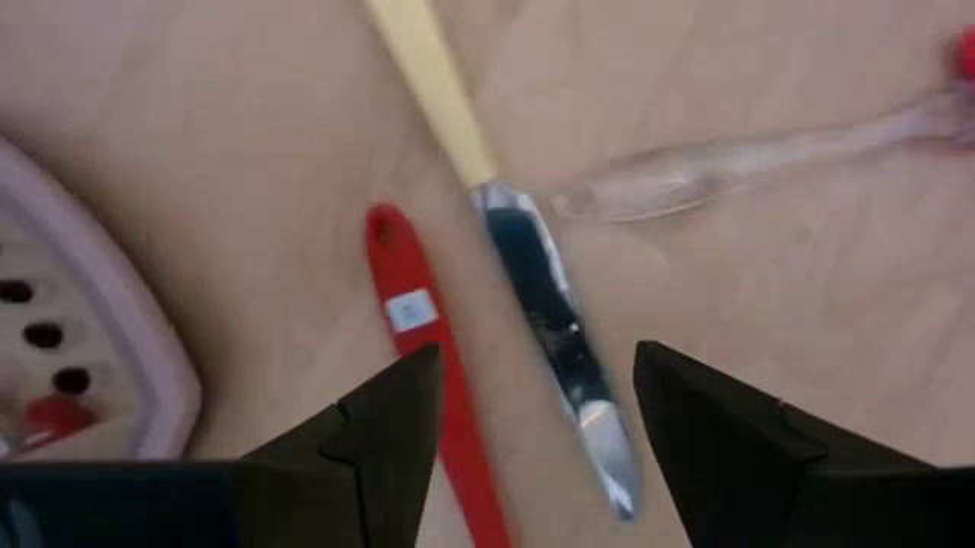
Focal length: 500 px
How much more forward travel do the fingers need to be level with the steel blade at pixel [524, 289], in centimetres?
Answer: Approx. 4.1 cm.
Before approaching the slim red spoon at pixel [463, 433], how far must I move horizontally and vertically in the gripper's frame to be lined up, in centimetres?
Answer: Left: 1.8 cm and down: 3.8 cm.
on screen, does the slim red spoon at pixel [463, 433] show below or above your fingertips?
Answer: Below.
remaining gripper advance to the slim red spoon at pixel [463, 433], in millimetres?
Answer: Approx. 23 mm.
